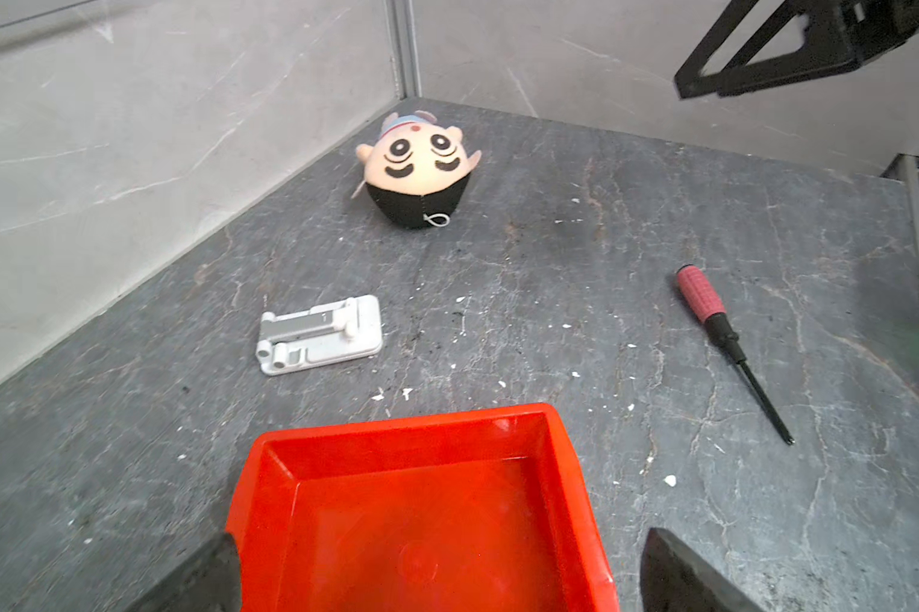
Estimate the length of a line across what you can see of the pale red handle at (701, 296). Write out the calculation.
Physical span ≈ 5.1 cm
Edge pixels: (682, 267), (712, 314)
Span in pixels = √((712 − 682)² + (314 − 267)²) = 56 px
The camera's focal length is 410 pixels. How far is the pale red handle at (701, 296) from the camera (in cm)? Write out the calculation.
Distance = focal length × physical span ÷ span in pixels = 410 × 5.1 ÷ 56 = 37.3 cm
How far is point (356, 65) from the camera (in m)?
0.679
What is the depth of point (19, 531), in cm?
30.5
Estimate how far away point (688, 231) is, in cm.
44.6
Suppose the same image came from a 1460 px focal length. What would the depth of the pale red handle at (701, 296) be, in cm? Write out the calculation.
Distance = focal length × physical span ÷ span in pixels = 1460 × 5.1 ÷ 56 = 133.0 cm
